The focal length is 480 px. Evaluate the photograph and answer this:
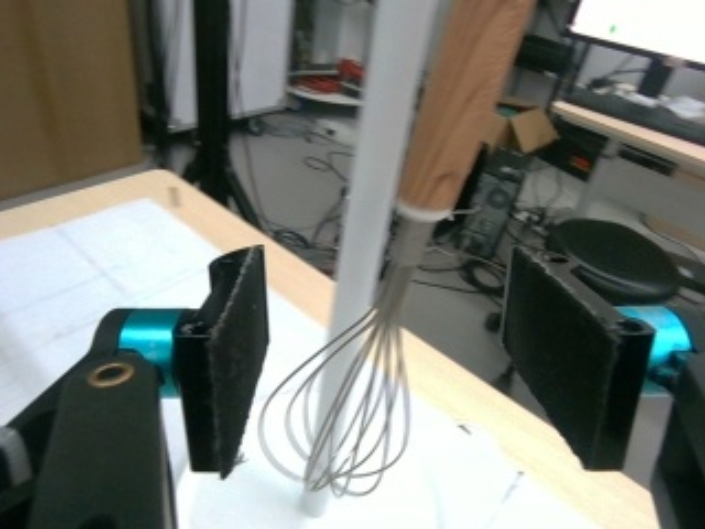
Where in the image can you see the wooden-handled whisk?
(388, 331)

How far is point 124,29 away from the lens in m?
1.714

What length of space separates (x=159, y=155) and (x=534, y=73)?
7.809ft

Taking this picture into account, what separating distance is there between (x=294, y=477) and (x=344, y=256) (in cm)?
22.6

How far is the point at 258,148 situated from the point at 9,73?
108.9 cm

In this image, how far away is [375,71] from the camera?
0.159 meters

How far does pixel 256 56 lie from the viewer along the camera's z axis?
95.20 inches

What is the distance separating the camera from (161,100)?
1.331 meters

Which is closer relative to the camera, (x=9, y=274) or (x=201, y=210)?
(x=9, y=274)

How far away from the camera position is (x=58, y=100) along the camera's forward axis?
5.379 feet

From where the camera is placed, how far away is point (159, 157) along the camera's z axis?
1.440m

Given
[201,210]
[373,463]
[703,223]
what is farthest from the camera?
[703,223]

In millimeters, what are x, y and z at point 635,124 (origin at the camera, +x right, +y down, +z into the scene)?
(809, -401, 1391)

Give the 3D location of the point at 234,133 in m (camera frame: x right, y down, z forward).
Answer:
(-0.618, -0.685, 2.483)

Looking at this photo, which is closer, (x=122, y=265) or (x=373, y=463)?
(x=373, y=463)

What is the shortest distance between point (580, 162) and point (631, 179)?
97.6 centimetres

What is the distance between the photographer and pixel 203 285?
21.72 inches

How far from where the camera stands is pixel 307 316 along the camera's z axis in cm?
53.4
